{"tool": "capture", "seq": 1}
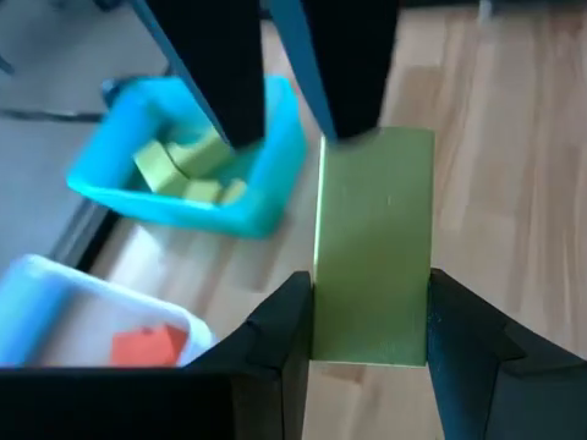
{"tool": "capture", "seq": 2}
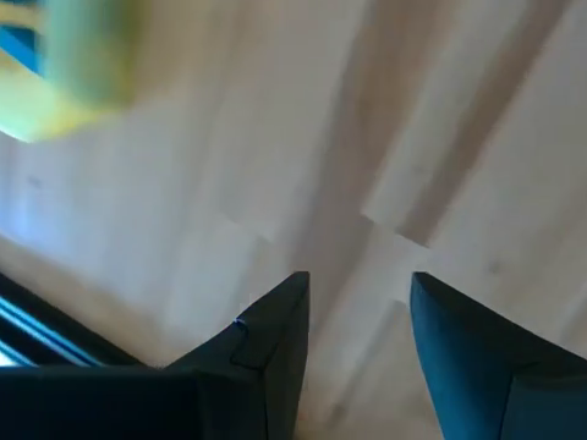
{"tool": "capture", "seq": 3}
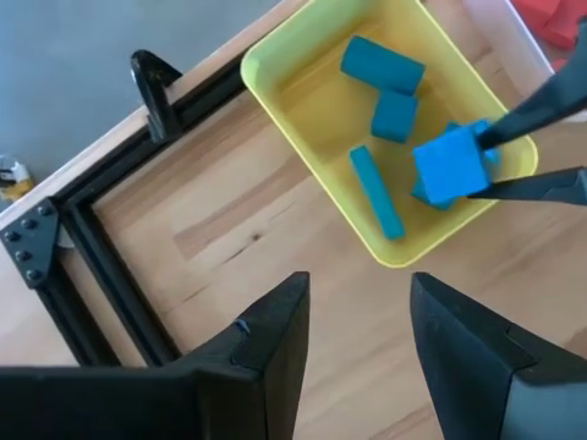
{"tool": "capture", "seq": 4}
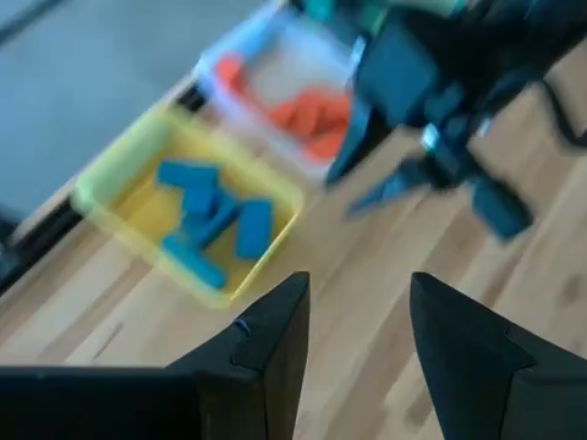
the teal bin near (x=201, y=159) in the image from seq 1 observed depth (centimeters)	37.5
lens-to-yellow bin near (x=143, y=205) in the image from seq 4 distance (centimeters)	43.6
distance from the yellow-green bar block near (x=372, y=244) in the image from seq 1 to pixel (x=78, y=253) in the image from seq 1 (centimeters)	36.3
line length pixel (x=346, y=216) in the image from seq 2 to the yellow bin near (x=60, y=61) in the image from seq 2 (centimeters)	18.3
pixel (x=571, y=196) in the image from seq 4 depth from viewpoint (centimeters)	44.0
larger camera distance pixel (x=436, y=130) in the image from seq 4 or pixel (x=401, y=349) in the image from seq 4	pixel (x=401, y=349) in the image from seq 4
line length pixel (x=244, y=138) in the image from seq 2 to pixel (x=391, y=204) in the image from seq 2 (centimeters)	9.7
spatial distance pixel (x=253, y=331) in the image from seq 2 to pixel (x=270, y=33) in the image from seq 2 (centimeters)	19.3
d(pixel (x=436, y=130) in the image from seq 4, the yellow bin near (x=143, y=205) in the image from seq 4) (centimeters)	31.9
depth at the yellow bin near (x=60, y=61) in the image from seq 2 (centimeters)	23.3
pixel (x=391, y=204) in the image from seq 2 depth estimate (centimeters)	22.2
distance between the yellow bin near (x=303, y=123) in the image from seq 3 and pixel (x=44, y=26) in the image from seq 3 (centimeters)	144.5
